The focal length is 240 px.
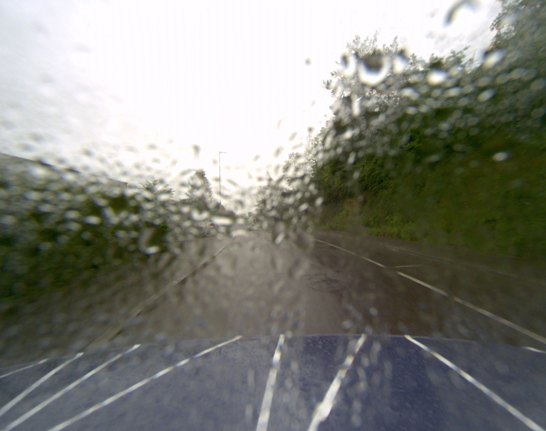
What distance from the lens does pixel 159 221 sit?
31.6 ft

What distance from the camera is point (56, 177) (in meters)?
16.0

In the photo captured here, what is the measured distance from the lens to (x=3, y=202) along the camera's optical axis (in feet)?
13.6

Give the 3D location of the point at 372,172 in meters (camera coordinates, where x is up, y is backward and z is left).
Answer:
(2.91, -16.14, -6.83)

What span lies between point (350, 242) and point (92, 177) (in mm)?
18562

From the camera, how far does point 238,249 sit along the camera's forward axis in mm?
12031

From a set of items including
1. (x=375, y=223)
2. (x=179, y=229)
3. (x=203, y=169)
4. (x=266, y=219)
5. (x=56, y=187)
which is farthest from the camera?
(x=266, y=219)

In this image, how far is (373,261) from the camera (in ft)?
25.9

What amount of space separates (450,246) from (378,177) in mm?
7609

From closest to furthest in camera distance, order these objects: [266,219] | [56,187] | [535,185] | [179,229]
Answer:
[56,187]
[535,185]
[179,229]
[266,219]

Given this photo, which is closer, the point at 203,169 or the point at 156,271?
the point at 156,271

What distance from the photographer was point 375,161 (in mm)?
16594

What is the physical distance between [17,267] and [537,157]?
41.7ft

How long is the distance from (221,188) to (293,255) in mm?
15924

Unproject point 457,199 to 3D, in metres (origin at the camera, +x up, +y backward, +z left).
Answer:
(0.66, -9.46, -7.48)

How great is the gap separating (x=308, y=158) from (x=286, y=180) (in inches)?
625

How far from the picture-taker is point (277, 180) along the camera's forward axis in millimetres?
61520

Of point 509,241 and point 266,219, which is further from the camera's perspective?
point 266,219

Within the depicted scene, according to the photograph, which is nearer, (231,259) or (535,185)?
(535,185)

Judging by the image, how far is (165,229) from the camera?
920 centimetres

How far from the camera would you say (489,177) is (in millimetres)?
8344

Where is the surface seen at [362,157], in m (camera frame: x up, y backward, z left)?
(4.85, -19.99, -7.62)

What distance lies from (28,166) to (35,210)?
564 inches
